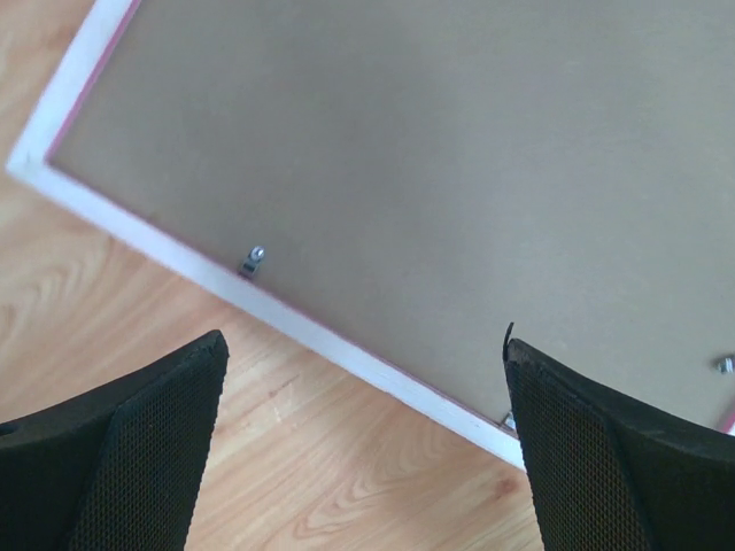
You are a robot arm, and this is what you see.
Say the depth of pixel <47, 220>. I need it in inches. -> I'd say 10 inches.
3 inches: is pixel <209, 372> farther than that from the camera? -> yes
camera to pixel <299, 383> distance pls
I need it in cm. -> Its depth is about 29 centimetres.
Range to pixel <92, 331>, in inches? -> The depth is 11 inches.
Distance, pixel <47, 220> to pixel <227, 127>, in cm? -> Roughly 11 centimetres in a straight line.
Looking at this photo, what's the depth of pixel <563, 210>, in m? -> It's about 0.29 metres away.
